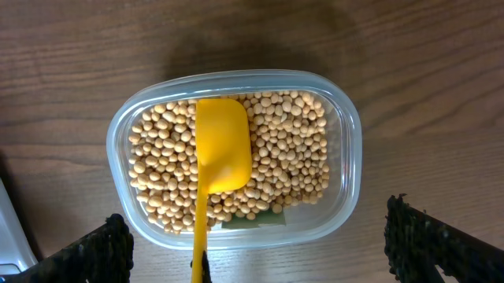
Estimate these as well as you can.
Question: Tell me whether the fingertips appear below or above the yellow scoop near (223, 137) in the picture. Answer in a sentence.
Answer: In the picture, the fingertips are below the yellow scoop near (223, 137).

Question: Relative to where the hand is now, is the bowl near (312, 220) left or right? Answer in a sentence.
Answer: To line up with the bowl near (312, 220), the gripper must shift right.

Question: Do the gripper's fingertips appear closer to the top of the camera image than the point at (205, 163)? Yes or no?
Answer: No.

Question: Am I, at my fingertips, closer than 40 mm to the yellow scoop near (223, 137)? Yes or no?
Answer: no

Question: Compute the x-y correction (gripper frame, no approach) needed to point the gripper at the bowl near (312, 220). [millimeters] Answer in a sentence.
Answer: In the gripper's frame, pointing the fingers straight at the bowl near (312, 220) calls for a shift of 45 mm right and 58 mm down.

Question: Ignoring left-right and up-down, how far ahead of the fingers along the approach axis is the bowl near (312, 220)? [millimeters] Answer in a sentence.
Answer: The forward distance from the fingertips along the gripper's axis to the bowl near (312, 220) is 72 mm.

